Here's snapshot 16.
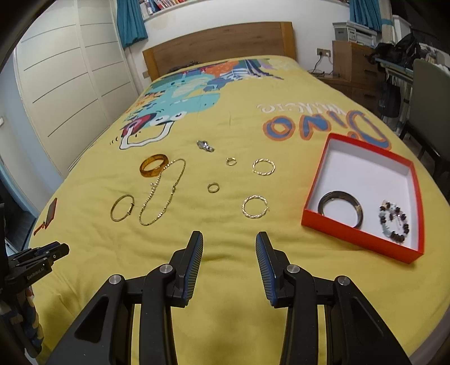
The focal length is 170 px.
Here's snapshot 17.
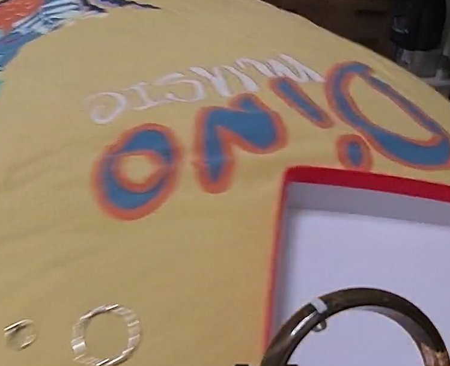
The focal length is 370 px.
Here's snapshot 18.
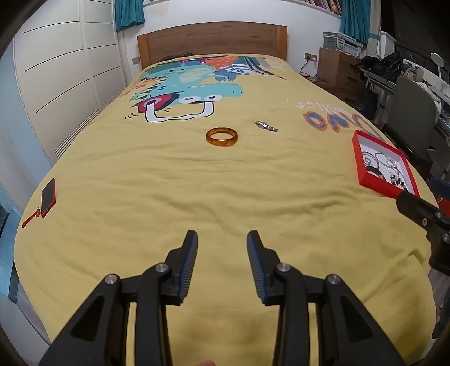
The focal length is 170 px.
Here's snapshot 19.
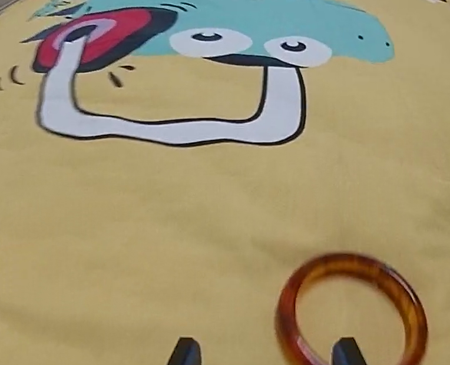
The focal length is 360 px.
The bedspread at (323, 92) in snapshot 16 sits 58.7 centimeters from the camera.
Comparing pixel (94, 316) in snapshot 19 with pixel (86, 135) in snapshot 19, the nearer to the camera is pixel (94, 316) in snapshot 19.
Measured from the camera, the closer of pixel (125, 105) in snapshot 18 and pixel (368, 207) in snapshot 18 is pixel (368, 207) in snapshot 18.
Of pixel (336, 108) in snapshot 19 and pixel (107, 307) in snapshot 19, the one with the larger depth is pixel (336, 108) in snapshot 19.
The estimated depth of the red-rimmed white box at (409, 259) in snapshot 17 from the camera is 23.3 centimeters.
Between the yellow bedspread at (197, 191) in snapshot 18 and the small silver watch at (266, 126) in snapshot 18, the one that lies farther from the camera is the small silver watch.
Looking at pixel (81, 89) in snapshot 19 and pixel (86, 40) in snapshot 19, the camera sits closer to pixel (81, 89) in snapshot 19.
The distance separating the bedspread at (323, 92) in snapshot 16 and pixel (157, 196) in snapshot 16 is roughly 76.0 centimeters.
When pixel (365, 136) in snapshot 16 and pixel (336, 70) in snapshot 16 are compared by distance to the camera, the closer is pixel (365, 136) in snapshot 16.
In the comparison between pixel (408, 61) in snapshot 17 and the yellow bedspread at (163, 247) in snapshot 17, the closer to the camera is the yellow bedspread at (163, 247) in snapshot 17.
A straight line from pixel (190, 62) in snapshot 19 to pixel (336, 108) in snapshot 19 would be 14.3 centimeters long.
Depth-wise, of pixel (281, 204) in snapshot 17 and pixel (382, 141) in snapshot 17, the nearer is pixel (281, 204) in snapshot 17.
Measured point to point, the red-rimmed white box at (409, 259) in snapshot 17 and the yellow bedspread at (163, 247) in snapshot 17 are 17.4 centimeters apart.
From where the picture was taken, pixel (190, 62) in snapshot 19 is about 33.0 centimeters away.
